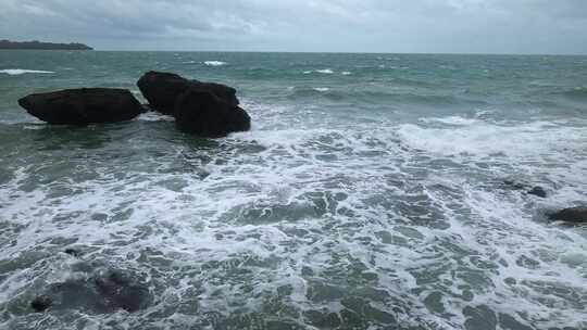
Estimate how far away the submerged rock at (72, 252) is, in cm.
679.5
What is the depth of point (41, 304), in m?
5.512
